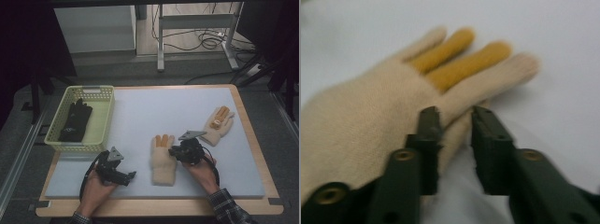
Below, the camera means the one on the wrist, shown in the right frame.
Checking the spot at pixel (x=519, y=152) against the glove @ (x=379, y=107), the one with less depth is the spot at pixel (x=519, y=152).
Between the spot at pixel (x=471, y=199) and the spot at pixel (x=546, y=169), the more distant from the lens is the spot at pixel (x=471, y=199).
The spot at pixel (x=555, y=54) and the spot at pixel (x=561, y=146) differ in depth, and the closer of them is the spot at pixel (x=561, y=146).
The straight-line distance between the spot at pixel (x=471, y=199) and the glove @ (x=379, y=107) is 7.5 centimeters.
